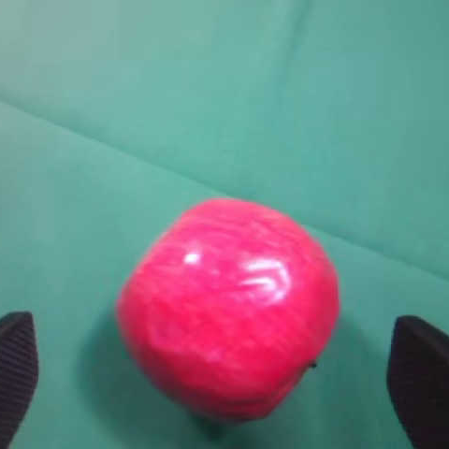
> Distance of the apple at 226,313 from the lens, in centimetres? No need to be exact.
14 centimetres.
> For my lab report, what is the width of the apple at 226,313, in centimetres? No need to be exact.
6 centimetres.
